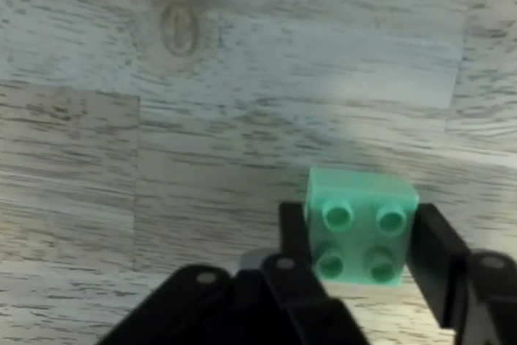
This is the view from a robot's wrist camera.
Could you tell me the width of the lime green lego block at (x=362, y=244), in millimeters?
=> 31 mm.
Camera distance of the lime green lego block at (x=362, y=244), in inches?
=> 6.3 in.
